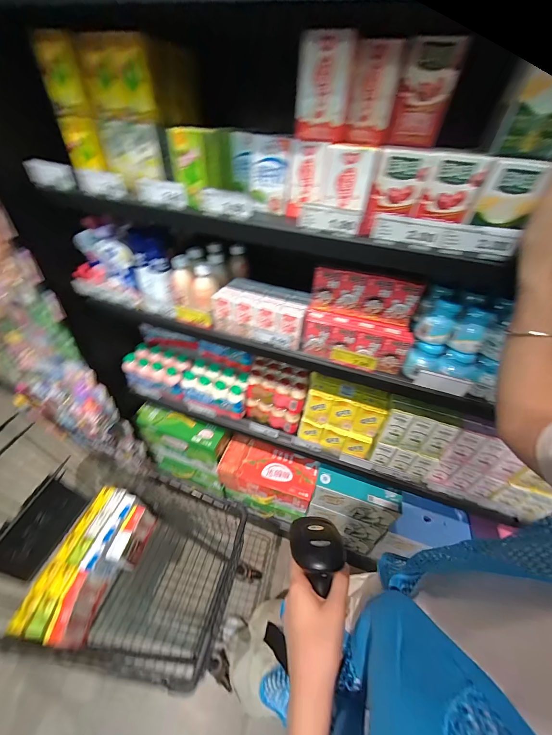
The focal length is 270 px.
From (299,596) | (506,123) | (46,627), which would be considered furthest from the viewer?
(46,627)

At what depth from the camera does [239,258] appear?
0.703 metres

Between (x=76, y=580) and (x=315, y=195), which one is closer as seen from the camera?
(x=315, y=195)

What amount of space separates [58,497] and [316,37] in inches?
44.18

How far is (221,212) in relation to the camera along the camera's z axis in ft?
1.500

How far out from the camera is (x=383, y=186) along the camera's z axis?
388 mm

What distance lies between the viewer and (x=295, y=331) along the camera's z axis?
0.577 meters

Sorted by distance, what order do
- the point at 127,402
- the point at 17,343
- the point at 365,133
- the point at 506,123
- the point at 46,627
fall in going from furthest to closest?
the point at 127,402 > the point at 17,343 > the point at 46,627 > the point at 365,133 > the point at 506,123

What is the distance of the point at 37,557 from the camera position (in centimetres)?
71.9

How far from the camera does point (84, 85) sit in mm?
474

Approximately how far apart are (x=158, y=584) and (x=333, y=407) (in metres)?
0.961

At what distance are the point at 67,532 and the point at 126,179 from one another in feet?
3.148

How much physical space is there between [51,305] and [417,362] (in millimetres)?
820

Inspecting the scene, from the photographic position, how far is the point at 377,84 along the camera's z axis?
0.402m

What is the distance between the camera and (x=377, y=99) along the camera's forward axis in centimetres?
40.6

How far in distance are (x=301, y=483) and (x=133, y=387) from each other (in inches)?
26.48

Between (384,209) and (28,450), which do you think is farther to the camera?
(28,450)

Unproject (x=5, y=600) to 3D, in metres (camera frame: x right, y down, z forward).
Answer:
(-0.667, 0.574, 0.672)

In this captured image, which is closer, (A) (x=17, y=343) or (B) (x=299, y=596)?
(B) (x=299, y=596)

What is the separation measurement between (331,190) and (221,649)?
4.679ft

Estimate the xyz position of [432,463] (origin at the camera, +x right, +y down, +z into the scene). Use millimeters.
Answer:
(407, 249, 709)

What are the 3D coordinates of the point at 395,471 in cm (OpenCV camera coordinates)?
(33.2, 29.1, 76.2)

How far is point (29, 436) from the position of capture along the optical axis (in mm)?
733
